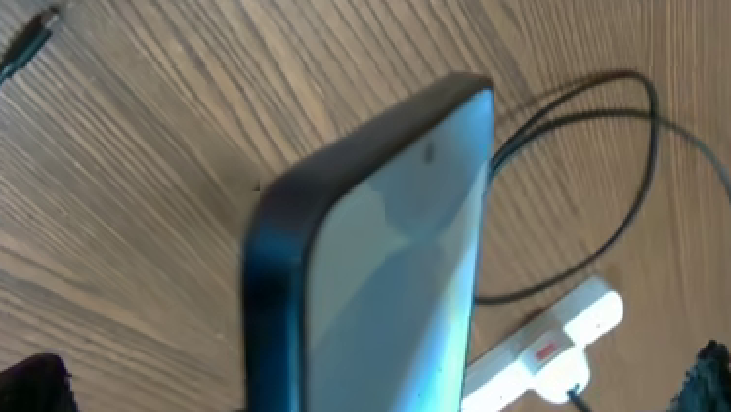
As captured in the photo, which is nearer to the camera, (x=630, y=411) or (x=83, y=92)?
(x=83, y=92)

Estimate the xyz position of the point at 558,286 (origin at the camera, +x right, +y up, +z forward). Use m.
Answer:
(0.166, -0.068, 0.545)

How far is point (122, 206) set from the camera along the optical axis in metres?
0.33

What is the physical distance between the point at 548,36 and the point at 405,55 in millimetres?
96

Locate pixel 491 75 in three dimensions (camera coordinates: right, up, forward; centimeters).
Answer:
(7.6, 7.9, 37.7)

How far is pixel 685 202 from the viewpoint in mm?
549

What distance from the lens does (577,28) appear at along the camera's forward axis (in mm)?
381

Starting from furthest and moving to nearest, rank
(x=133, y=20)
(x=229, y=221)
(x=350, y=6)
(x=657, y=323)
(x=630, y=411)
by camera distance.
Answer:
(x=630, y=411) > (x=657, y=323) > (x=229, y=221) > (x=350, y=6) > (x=133, y=20)

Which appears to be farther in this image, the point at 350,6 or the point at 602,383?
the point at 602,383

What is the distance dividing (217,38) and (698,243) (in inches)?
19.98

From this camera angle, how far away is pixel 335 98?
0.34 metres

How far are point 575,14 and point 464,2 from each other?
8.1cm

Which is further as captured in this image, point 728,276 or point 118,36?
point 728,276

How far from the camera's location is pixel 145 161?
0.32 meters

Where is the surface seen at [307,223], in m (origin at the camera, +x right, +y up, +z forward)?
(-0.006, -0.002, 0.064)

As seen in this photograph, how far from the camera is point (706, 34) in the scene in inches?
16.91

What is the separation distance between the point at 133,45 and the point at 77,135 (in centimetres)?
5.2

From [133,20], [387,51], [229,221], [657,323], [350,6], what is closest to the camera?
[133,20]

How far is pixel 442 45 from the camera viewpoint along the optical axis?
1.149 feet

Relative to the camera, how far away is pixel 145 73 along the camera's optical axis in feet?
0.97

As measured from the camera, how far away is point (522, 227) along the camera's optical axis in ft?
1.56

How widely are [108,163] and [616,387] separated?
0.62m

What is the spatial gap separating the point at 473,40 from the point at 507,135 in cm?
8.1
